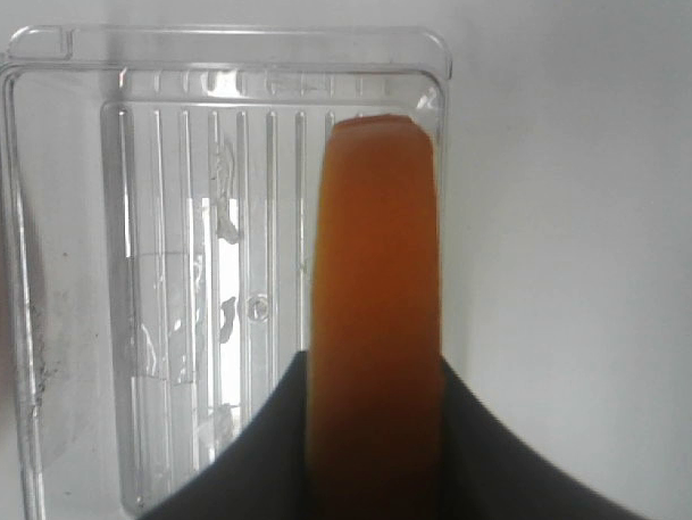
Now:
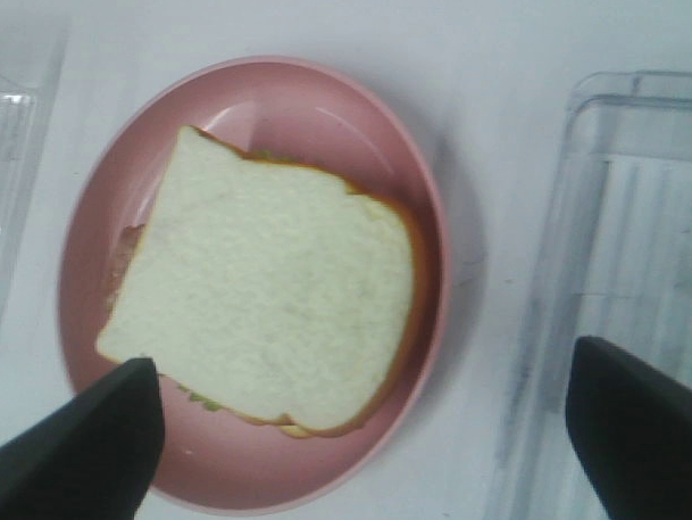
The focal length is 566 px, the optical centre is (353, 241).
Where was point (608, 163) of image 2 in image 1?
[126, 111]
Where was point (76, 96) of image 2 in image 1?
out of view
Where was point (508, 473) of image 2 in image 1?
[105, 442]
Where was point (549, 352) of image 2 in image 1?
[112, 321]
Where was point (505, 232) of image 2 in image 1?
[44, 201]
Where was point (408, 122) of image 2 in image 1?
out of view
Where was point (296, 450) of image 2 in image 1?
out of view
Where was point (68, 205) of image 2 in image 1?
out of view
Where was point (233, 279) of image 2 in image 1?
out of view
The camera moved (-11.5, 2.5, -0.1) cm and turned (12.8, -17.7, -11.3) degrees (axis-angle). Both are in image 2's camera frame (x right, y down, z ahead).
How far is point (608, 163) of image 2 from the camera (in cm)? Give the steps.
Match in image 1: (126, 111)
Lens distortion: small
With the camera's turn undone = (126, 111) rotated by (-12.8, 17.7, 11.3) degrees = (330, 222)
Disparity in x = 330 - 608 = -278 px
Pixels from centre = 330 - 353 = -23 px
Depth = (focal length · move right - pixels from centre · move ahead) / disparity = (566 · (-11.5) - (-23) · (-0.1)) / (-278) = (-6509 - 2.3) / (-278) = -6511.3 / (-278) = 23.4 cm
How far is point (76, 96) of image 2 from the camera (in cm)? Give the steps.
Match in image 1: out of view, so can't triangulate
Depth by eye ≈ 35.5 cm
